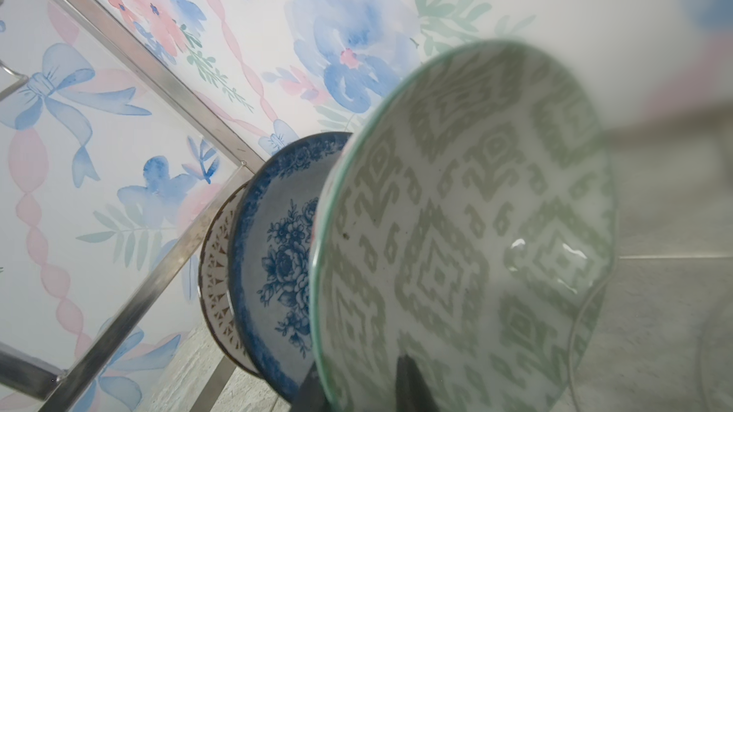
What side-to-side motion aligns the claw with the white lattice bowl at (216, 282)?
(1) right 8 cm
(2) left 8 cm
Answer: 2
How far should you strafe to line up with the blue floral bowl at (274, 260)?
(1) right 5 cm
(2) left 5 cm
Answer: 2
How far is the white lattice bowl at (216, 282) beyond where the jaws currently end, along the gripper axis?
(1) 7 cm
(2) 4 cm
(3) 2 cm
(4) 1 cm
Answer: 1
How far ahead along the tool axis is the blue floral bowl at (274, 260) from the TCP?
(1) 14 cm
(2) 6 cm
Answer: 2
